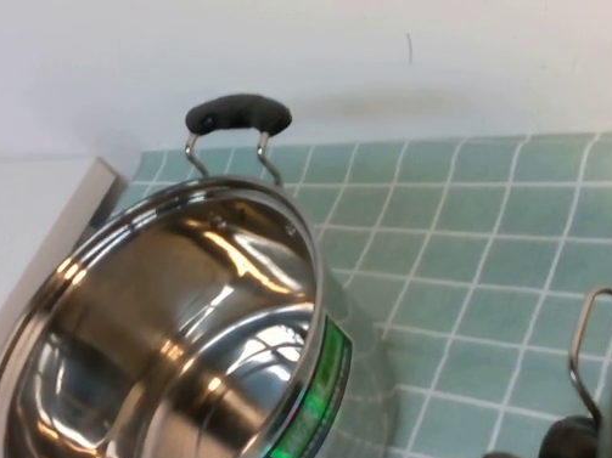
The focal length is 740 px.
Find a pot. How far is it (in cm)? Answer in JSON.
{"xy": [189, 412], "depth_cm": 53.7}
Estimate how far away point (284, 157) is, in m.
0.662
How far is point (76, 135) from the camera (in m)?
0.775
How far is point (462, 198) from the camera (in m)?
0.545
